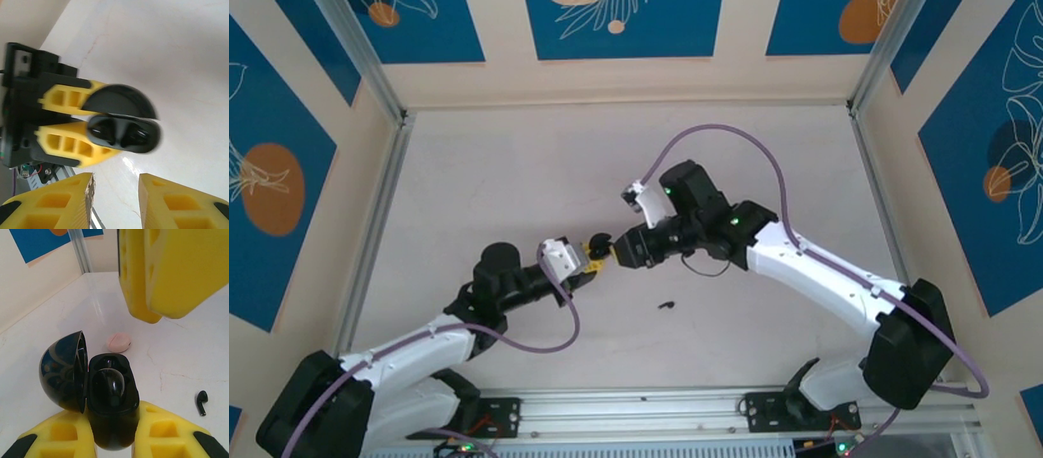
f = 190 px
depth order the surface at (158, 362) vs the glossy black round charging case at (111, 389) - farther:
The surface at (158, 362).
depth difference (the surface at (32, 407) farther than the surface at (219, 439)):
9.3 cm.
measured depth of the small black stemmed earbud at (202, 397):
25.4 cm.
